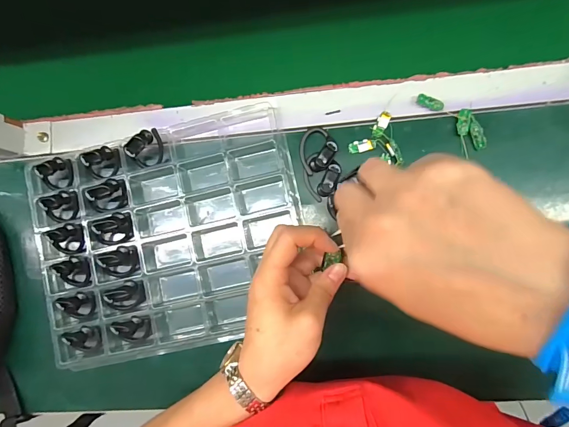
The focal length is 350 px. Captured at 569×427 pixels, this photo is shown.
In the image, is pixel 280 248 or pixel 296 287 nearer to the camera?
pixel 280 248

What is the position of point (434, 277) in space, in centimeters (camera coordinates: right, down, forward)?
(6.4, 2.7, 14.7)

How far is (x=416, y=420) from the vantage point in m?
0.222

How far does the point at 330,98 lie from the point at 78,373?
0.425 metres

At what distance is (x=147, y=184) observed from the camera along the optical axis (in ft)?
1.348

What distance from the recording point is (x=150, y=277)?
37.9cm

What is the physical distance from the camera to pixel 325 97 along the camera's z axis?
1.275 ft

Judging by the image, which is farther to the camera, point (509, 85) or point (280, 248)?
point (509, 85)

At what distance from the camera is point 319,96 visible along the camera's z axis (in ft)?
1.277

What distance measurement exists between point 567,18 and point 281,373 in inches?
35.14

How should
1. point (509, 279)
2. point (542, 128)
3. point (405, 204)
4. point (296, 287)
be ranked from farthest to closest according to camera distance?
point (542, 128) → point (296, 287) → point (405, 204) → point (509, 279)

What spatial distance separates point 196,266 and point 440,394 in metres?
0.248

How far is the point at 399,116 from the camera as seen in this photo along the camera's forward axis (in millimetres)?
377

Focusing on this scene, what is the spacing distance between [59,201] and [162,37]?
40.3cm

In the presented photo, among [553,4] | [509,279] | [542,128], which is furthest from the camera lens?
[553,4]

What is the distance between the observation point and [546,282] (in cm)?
13.1

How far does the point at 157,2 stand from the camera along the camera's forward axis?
612 millimetres

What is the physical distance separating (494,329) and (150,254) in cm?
35.1

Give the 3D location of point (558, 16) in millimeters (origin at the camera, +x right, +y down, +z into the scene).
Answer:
(557, -400, 706)

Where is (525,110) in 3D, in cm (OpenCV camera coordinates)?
(25.1, -10.7, 36.2)

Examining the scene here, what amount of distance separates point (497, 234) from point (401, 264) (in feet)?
0.128

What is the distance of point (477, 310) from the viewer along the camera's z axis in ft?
0.467

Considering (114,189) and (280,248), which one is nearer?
(280,248)
